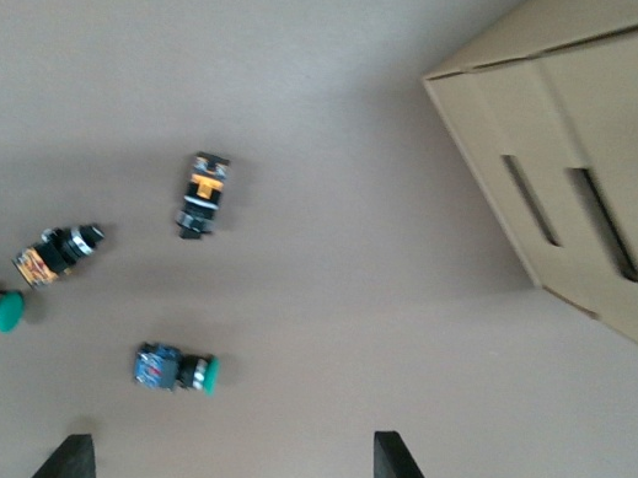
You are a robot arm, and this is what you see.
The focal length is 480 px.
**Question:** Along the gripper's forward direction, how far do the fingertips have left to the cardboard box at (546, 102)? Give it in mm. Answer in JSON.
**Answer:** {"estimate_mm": 119}

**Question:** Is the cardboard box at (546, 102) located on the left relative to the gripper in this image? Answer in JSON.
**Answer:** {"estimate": false}

